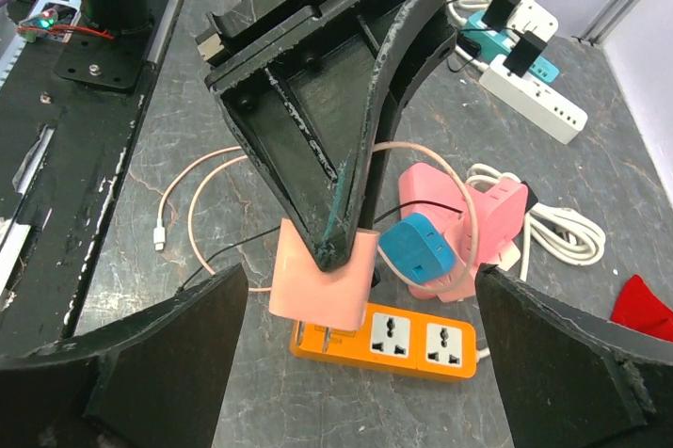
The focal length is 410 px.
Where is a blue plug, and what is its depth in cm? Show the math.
Position in the image: (415, 247)
Edges: (397, 223), (437, 277)
Span in pixels = sqrt((437 - 397)**2 + (277 - 223)**2) = 67 px
Real span ~ 5.5 cm
Depth = focal length * real span / span in pixels = 410 * 5.5 / 67 = 33.7 cm
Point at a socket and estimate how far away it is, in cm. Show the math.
Position in the image: (529, 96)
Edges: (489, 68), (579, 131)
Span in pixels = sqrt((579 - 489)**2 + (131 - 68)**2) = 110 px
Real span ~ 15.3 cm
Depth = focal length * real span / span in pixels = 410 * 15.3 / 110 = 57.0 cm
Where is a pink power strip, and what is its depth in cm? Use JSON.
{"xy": [426, 184], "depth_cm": 40.8}
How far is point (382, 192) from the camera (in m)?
0.449
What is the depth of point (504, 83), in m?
0.571
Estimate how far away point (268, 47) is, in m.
0.145
